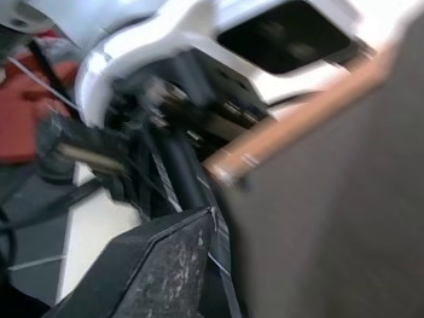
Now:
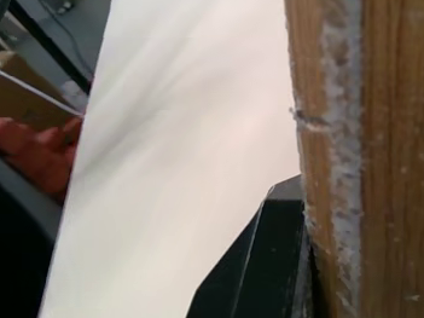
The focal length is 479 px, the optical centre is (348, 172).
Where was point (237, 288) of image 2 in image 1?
on the gripper
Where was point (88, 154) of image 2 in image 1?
hidden
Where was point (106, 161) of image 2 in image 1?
hidden
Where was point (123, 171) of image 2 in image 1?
hidden
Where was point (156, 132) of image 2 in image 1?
hidden
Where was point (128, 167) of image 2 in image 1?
hidden
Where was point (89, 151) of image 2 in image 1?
hidden
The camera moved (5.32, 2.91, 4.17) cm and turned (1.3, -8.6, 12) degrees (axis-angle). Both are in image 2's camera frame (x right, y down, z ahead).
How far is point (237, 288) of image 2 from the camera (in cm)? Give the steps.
Match in image 1: it moves with the camera, so can't triangulate
Estimated depth ≈ 6.1 cm
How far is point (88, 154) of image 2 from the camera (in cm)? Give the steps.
Match in image 1: hidden, so can't triangulate
Estimated depth ≈ 33.3 cm
